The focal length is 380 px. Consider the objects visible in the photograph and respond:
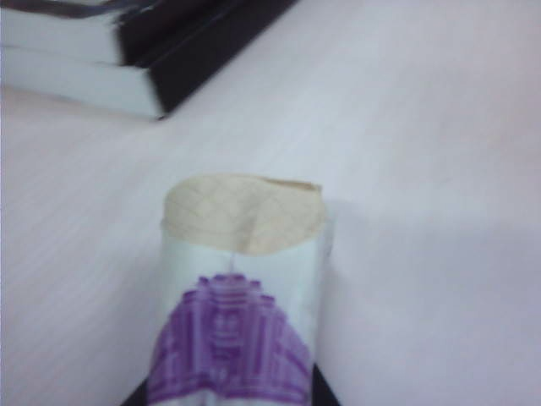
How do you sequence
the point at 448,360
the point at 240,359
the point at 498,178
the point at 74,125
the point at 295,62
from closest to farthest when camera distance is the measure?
the point at 240,359 → the point at 448,360 → the point at 498,178 → the point at 74,125 → the point at 295,62

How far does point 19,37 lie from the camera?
20.6 centimetres

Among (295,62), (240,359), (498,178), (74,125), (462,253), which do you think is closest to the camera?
(240,359)

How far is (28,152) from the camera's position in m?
0.19

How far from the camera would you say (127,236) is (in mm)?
149

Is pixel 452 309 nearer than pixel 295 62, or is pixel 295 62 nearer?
pixel 452 309

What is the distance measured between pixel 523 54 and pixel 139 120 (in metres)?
0.23

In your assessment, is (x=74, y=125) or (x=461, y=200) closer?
(x=461, y=200)

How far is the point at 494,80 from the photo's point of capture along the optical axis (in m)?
0.22

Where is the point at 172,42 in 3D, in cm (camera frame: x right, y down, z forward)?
(-5.7, -8.7, 20.7)

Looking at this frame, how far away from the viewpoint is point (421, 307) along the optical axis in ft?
0.40

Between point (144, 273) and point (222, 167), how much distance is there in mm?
61

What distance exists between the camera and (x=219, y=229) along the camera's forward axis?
96 mm

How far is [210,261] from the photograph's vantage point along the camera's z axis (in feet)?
0.29

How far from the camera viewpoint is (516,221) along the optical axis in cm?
14.5

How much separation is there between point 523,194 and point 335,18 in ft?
0.67

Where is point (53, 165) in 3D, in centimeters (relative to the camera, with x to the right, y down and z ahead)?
(-10.6, -1.8, 18.3)

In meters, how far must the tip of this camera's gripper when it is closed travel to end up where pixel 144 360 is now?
0.04

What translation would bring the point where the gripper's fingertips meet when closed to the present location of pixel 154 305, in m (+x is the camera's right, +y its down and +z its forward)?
(-0.032, -0.004, 0.033)

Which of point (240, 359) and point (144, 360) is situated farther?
point (144, 360)

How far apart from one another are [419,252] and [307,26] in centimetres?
21.1

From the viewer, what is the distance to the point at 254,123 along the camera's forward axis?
200mm

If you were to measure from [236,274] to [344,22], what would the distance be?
259 mm

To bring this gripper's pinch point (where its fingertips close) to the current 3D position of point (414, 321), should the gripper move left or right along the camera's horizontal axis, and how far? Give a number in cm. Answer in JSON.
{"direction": "right", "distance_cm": 5.2}

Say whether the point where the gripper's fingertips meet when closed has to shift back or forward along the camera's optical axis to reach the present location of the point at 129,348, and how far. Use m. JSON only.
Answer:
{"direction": "forward", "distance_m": 0.023}

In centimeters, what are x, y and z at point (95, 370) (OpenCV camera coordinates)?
(-5.4, 4.9, 11.4)
